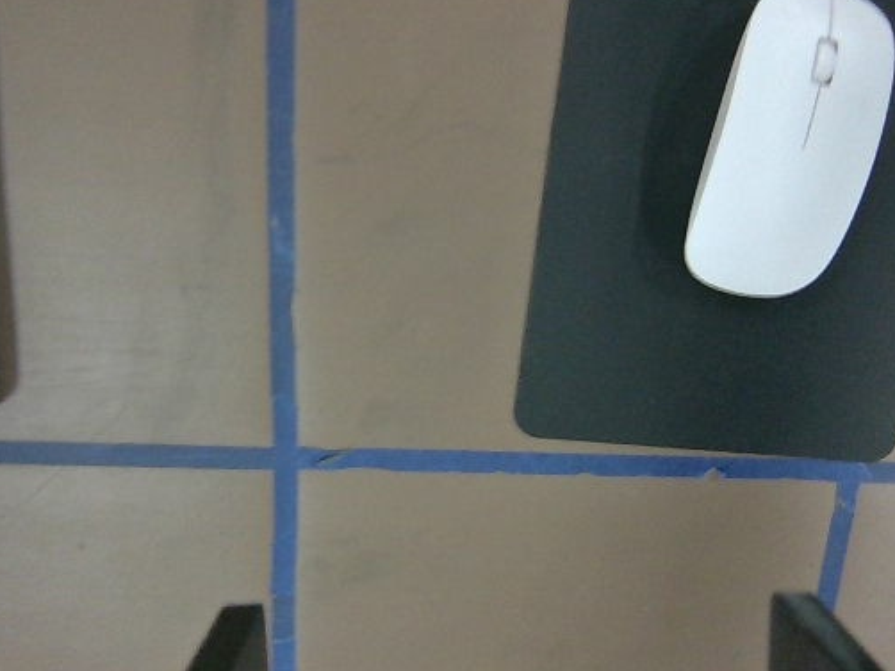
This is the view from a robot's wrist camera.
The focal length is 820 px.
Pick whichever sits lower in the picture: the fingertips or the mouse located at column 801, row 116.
the fingertips
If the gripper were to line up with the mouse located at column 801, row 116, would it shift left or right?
right
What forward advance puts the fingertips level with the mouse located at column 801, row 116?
around 0.145 metres
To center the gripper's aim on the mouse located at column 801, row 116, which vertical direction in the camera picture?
up
